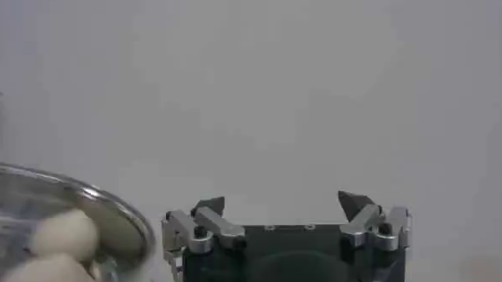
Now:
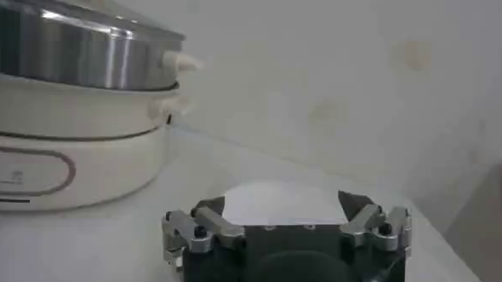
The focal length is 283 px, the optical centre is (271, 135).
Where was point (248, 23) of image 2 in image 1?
[246, 183]
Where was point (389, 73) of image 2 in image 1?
[424, 265]
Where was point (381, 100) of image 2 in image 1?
out of view
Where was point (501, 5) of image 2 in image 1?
out of view
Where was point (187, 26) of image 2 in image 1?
[180, 178]
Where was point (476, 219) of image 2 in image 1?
out of view
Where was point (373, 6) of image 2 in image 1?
[398, 178]
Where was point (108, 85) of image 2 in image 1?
out of view
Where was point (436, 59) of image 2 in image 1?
[491, 254]
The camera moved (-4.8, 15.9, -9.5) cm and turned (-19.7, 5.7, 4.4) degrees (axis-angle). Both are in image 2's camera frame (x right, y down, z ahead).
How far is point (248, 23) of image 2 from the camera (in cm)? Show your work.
Match in image 1: (246, 183)
Lens distortion: small
With the camera's turn undone = (246, 183) rotated by (19.7, -5.7, -4.4) degrees = (217, 88)
Parallax in y = 88 - 23 = 65 px
Pixels from centre = 88 - 135 = -47 px
Depth = (focal length · move down - pixels from centre · move ahead) / parallax = (283 · 15.9 - (-47) · (-9.5)) / 65 = (4499.7 - 446.5) / 65 = 4053.2 / 65 = 62.4 cm
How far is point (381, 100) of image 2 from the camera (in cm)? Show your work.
Match in image 1: out of view, so can't triangulate
Depth ≈ 62.4 cm
